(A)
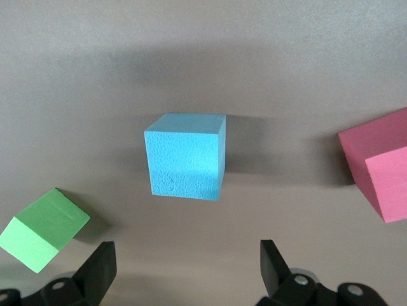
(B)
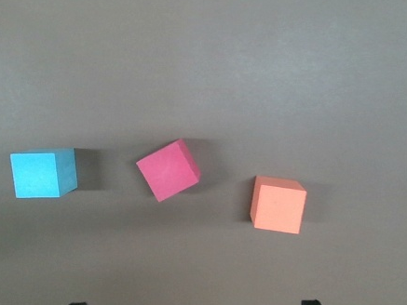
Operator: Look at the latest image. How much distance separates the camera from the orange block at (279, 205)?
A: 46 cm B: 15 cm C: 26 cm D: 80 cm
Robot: A: 46 cm
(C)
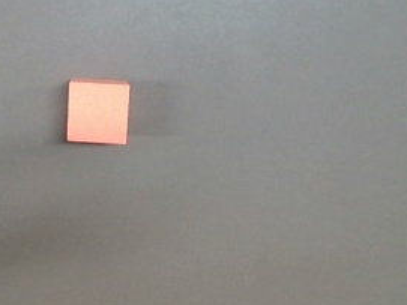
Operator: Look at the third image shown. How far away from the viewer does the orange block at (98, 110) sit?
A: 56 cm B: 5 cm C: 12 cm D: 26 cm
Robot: A: 56 cm
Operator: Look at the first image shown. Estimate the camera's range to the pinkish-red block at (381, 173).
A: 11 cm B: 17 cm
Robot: B: 17 cm
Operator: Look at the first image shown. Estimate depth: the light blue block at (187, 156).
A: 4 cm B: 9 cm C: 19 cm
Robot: C: 19 cm
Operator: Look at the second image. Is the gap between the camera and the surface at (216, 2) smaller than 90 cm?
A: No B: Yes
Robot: B: Yes
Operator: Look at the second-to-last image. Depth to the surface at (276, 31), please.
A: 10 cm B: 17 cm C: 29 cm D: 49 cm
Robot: D: 49 cm
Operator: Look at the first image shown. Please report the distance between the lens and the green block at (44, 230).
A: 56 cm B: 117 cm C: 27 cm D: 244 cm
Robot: C: 27 cm
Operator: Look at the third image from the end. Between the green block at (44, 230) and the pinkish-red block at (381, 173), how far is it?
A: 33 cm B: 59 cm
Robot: A: 33 cm
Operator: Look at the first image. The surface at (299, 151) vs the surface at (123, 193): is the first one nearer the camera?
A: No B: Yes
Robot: B: Yes
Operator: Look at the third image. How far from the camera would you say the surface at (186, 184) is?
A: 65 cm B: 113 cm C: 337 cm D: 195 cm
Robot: A: 65 cm
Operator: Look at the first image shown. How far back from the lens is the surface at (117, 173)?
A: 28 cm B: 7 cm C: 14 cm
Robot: A: 28 cm
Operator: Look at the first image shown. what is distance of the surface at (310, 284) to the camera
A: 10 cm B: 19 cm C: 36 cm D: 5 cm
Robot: A: 10 cm
